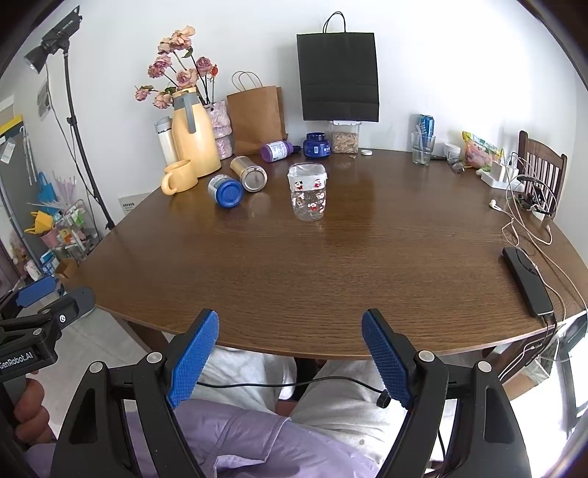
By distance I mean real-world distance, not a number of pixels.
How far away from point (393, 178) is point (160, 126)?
73.1cm

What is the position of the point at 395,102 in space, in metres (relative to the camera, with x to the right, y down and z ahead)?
(0.385, -0.536, 0.639)

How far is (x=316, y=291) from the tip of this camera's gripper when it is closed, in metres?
0.154

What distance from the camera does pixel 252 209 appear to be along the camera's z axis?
0.459 meters

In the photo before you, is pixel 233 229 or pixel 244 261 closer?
pixel 244 261

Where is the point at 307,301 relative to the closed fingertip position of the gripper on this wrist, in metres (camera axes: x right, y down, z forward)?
(0.019, 0.028, 0.139)

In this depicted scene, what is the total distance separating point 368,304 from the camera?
0.254 metres

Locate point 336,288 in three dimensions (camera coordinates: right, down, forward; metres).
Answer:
(0.057, 0.051, 0.280)

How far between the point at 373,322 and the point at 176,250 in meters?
0.375

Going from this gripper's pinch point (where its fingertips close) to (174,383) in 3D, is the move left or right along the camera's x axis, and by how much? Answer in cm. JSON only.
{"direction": "left", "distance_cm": 4.1}

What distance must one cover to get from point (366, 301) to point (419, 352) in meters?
0.195

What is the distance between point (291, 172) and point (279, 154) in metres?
0.354

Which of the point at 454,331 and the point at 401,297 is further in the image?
the point at 401,297

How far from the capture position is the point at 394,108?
0.656m

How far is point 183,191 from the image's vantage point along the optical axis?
1.948 ft

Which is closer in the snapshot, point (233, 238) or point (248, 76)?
point (233, 238)

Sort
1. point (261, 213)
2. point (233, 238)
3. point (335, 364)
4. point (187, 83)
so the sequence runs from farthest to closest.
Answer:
point (187, 83), point (261, 213), point (233, 238), point (335, 364)

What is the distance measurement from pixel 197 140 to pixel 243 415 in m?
0.693

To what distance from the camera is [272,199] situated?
487mm

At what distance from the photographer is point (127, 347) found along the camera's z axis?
95.9cm

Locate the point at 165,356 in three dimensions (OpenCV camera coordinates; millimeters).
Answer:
(-48, 41, 69)

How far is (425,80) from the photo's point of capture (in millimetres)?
545

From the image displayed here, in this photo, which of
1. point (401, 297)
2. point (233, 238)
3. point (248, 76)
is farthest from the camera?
point (248, 76)

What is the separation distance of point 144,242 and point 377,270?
45.2 cm

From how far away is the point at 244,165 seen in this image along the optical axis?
520mm

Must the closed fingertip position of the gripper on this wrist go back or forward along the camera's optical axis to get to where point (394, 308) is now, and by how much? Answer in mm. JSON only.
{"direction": "forward", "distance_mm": 116}

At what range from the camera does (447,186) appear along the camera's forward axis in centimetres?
49.7
